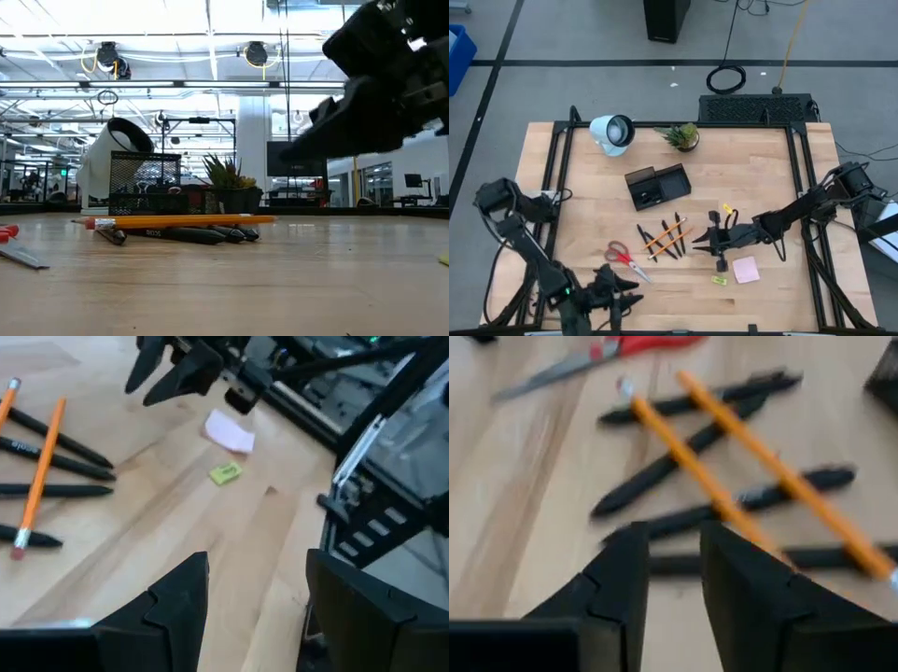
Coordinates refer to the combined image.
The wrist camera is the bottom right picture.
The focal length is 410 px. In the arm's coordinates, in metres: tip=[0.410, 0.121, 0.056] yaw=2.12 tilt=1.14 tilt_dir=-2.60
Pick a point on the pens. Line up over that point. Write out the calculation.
Pens: pixel (766, 498)
Where the gripper would land: (657, 637)
Error right in the picture ≈ 0.055 m
Error up in the picture ≈ 0.066 m
Picture right, in the arm's axes = (cos(yaw), sin(yaw)) = (cos(2.12), sin(2.12)) = (-0.522, 0.853)
Picture up, in the arm's axes = (-sin(yaw), cos(yaw)) = (-0.853, -0.522)
Move = error right · picture right + error up · picture up = 0.055 · (-0.522, 0.853) + 0.066 · (-0.853, -0.522) = (-0.085, 0.012) m
Goal = tip + move = (0.410, 0.121) + (-0.085, 0.012) = (0.325, 0.133) m
Distance to move = √((-0.085)² + 0.012²) = 0.086 m
Lined up before the move (within 0.02 m)? 0.086 ≥ 0.02, so no
